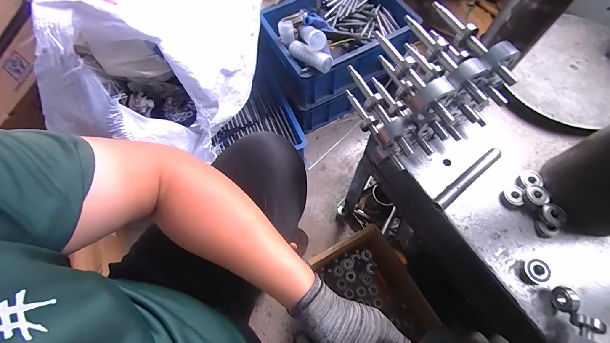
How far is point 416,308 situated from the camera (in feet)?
2.38

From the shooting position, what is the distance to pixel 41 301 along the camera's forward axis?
18.8 centimetres

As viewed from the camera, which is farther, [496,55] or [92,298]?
[496,55]

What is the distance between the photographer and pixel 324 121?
101.4 centimetres

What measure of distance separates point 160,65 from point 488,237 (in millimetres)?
671

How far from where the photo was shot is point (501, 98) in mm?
400

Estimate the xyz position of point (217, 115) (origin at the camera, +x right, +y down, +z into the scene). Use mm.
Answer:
(-206, -133, 668)

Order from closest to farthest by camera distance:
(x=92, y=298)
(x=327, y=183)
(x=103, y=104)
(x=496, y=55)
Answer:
(x=92, y=298), (x=496, y=55), (x=103, y=104), (x=327, y=183)

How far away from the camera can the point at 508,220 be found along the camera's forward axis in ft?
1.37

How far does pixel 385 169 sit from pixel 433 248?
0.36 m

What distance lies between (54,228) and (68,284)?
44mm

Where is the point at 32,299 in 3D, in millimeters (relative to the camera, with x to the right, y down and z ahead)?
(-177, 84, 184)

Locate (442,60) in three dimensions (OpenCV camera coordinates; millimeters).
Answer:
(185, -149, 380)

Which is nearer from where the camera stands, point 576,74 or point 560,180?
point 560,180

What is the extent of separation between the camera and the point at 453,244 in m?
0.73

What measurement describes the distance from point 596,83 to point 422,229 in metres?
0.46

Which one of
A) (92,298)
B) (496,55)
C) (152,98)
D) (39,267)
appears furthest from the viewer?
(152,98)

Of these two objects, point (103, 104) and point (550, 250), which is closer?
point (550, 250)

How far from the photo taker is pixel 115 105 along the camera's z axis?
567 millimetres

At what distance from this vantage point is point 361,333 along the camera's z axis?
1.073 ft

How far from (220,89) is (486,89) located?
516mm

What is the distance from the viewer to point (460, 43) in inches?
15.62

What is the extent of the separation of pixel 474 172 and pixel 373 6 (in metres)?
0.73
